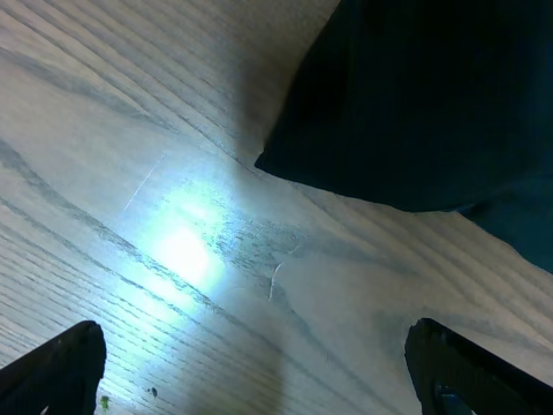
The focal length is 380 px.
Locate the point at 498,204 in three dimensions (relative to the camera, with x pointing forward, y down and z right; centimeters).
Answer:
(19.4, -0.1, 11.2)

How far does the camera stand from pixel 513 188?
0.19m

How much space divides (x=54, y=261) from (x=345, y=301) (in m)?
0.16

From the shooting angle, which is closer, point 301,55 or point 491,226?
point 301,55

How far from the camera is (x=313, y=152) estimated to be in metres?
0.18

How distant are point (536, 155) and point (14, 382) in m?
0.22

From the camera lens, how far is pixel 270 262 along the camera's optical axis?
201 mm

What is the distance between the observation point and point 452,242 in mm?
200

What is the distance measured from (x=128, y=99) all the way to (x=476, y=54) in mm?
165

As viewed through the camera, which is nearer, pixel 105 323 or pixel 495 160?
pixel 495 160

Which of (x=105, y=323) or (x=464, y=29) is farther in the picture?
(x=105, y=323)

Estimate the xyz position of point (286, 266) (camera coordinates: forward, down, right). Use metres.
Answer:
(0.202, 0.032, 0.005)

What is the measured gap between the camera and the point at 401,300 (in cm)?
20.8

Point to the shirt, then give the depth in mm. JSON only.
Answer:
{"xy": [461, 104], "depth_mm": 181}

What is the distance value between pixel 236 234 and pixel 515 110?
0.15 meters

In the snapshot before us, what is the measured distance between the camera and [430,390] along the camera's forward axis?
0.286 feet

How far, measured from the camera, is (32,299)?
0.20 meters

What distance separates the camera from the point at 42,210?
0.19 meters
